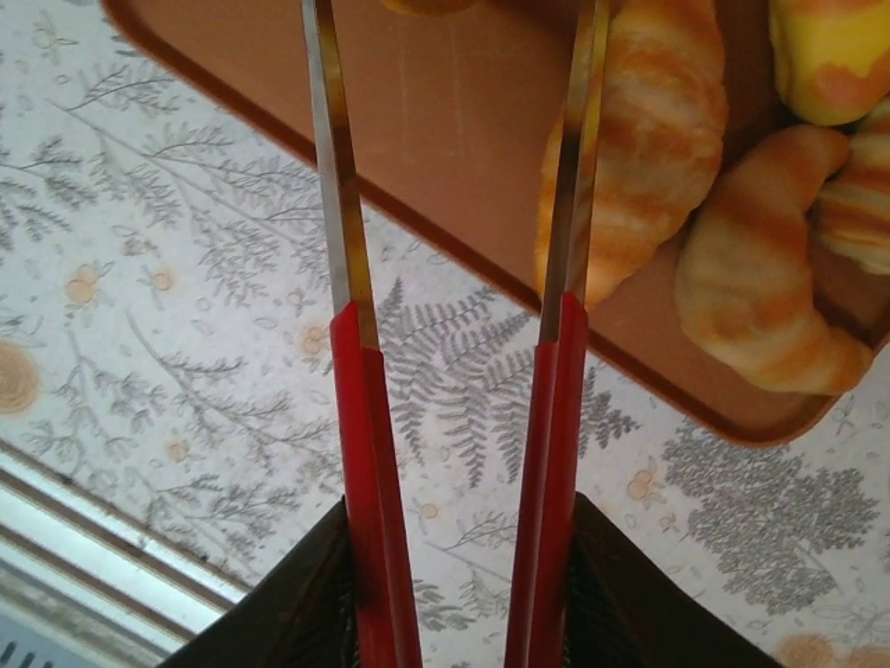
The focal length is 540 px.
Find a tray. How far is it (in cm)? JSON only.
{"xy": [455, 96], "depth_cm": 23.5}
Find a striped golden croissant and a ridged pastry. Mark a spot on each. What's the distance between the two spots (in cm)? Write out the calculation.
Striped golden croissant: pixel (746, 309), depth ≈ 21.4 cm
Ridged pastry: pixel (854, 201), depth ≈ 21.5 cm
Difference across the image ≈ 6.2 cm
Depth difference = 21.5 - 21.4 = 0.1 cm
Distance = √(difference across the image² + depth difference²) = √(6.2² + 0.1²) = 6.2 cm
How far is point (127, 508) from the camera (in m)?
0.288
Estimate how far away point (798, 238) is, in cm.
21.3
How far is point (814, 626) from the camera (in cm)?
29.2
